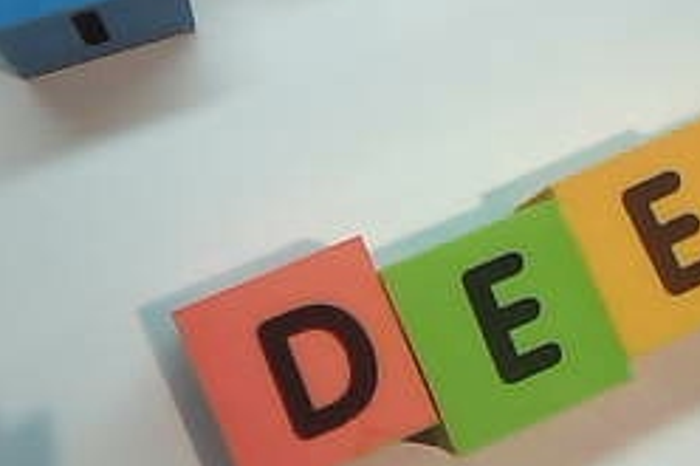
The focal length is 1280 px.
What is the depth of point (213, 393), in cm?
30.9
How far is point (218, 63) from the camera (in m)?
0.369
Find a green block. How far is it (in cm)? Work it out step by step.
Pixel: (498, 309)
Edges: (467, 235), (545, 417)
Size in pixels = √((545 - 467)² + (417 - 235)²) = 198 px
True size ≈ 5.0 cm
Depth = focal length × true size / size in pixels = 1280 × 5.0 / 198 = 32.3 cm
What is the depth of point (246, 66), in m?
0.371
